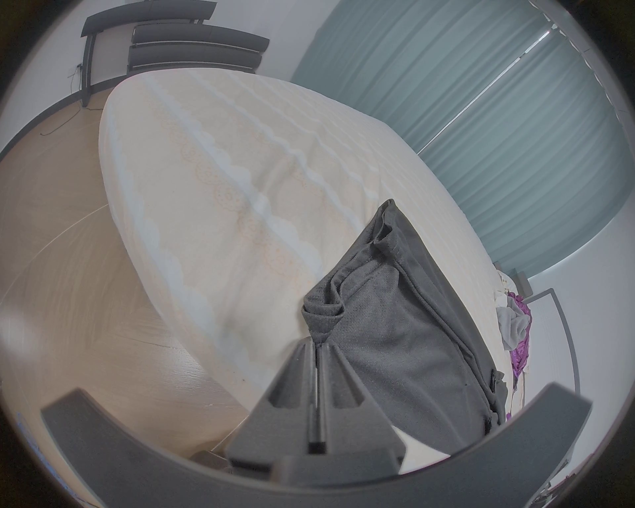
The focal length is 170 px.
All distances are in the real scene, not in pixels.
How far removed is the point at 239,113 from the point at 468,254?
0.66 metres

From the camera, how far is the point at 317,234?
0.449ft

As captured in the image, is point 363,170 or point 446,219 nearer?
point 363,170

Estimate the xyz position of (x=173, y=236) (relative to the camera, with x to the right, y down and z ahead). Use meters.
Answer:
(-0.085, -0.011, 0.083)

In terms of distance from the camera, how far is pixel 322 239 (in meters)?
0.14

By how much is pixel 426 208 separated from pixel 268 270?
1.322 ft

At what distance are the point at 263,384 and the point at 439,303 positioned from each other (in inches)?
6.95

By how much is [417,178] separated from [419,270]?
0.46m

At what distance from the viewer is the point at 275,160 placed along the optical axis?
0.15 metres

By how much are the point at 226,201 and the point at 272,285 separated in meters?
0.07

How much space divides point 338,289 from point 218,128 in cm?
18.9

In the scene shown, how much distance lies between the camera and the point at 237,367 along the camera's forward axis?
0.257ft

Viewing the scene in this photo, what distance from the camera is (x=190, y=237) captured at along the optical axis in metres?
0.09

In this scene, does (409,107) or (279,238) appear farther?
(409,107)

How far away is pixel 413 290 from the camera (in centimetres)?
14.6

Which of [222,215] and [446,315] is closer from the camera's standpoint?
[222,215]

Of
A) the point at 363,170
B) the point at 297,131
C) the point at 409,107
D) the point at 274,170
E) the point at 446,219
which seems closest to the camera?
the point at 274,170

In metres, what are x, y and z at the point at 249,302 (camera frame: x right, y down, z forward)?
(-0.037, 0.027, 0.089)

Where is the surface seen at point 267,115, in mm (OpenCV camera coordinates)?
(-67, -188, 190)

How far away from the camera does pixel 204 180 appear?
10.4cm

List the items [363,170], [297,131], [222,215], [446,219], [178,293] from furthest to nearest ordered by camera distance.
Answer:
[446,219] → [363,170] → [297,131] → [222,215] → [178,293]

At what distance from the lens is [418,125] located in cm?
111.7

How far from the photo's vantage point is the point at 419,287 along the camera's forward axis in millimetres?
147
